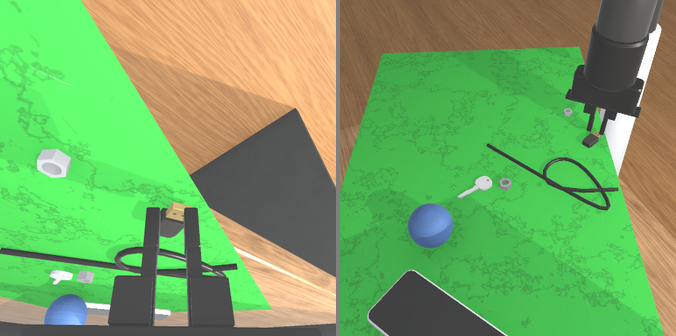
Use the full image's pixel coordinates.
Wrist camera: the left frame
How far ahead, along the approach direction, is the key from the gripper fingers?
approximately 0.9 centimeters
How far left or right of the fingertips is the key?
left: 12.4 centimeters
